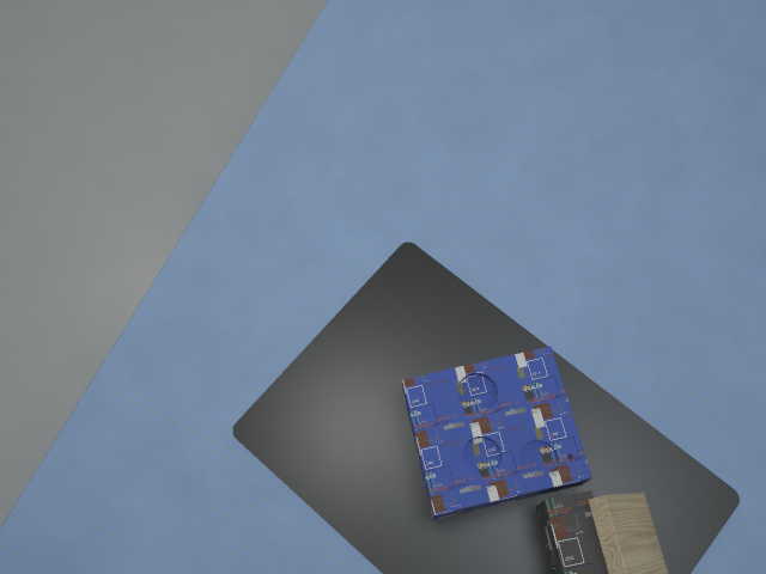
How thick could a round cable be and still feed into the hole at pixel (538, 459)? 1.4 in
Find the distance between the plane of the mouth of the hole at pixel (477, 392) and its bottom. 0.3 in
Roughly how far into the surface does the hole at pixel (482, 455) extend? 0.3 in
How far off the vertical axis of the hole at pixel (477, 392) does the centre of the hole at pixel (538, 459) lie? 3.2 in
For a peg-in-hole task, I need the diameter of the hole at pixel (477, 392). 1.5 in
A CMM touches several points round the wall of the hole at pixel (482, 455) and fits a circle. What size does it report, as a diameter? 1.4 in
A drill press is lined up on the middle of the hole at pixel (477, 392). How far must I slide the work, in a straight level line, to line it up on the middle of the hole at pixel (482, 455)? 2.3 in
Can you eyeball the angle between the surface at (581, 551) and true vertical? 90 deg
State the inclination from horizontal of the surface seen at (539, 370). 0 deg
